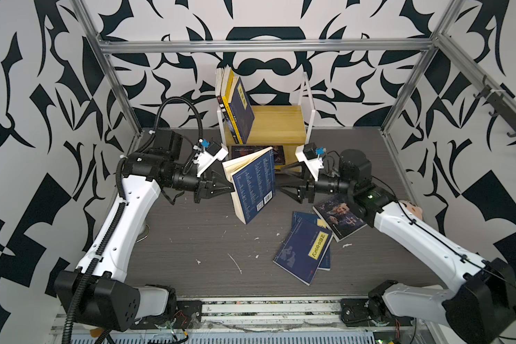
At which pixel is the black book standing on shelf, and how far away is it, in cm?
(221, 102), 76.4 cm
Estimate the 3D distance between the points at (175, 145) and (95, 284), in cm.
31.5
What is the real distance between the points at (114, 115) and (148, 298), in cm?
79.5
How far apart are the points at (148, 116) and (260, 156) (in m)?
0.809
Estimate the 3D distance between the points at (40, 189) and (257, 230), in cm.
64.9
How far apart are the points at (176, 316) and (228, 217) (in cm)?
33.8
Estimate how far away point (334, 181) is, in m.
0.643
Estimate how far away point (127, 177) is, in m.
0.498
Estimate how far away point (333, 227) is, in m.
0.906
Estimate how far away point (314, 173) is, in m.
0.642
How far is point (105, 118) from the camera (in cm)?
103.2
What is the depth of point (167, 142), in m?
0.590
